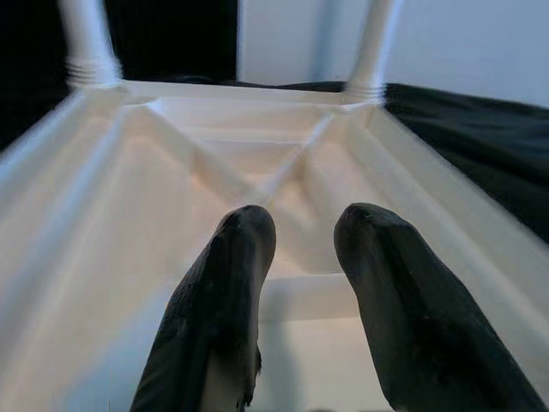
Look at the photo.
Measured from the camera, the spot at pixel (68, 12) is 29cm away.
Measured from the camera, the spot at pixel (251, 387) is 7cm away.
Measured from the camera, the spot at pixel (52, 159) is 23cm away.
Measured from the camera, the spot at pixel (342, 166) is 28cm away.
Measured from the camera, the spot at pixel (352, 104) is 38cm away.
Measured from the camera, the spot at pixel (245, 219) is 9cm away.
